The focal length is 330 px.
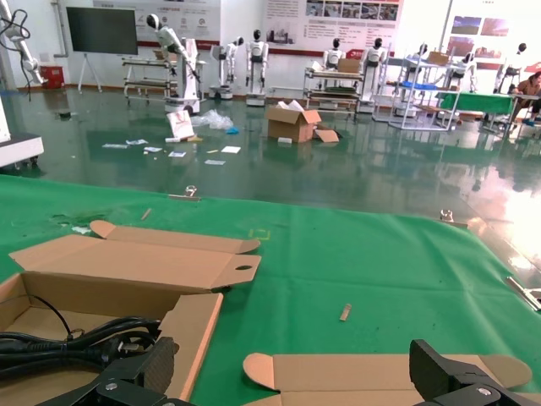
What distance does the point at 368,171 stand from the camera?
336.7 cm

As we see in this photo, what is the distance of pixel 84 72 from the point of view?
586.2 cm

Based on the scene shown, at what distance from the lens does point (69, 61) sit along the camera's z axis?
5.765 m

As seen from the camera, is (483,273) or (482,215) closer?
(483,273)

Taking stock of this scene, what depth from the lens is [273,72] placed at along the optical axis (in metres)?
5.733

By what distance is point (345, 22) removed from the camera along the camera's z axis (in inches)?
209.88

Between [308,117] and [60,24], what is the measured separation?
15.387 ft

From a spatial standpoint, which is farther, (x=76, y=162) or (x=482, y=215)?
(x=76, y=162)

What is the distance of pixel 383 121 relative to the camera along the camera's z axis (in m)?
5.284

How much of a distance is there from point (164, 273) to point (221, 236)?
0.195 metres

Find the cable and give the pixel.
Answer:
(77, 339)

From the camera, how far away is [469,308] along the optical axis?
0.468 meters

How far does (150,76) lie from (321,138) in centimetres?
329.4

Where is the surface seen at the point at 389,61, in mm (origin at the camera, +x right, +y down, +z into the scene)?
(1829, -2250, 5146)

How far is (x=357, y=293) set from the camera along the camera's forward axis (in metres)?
0.488

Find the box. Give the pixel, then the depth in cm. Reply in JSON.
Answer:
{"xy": [190, 321], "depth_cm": 34.5}

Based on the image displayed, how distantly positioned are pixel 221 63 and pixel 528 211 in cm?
480.6

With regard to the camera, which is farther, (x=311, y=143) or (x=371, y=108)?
(x=371, y=108)

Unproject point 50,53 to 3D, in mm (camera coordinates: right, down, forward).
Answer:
(-3775, -2576, 5566)
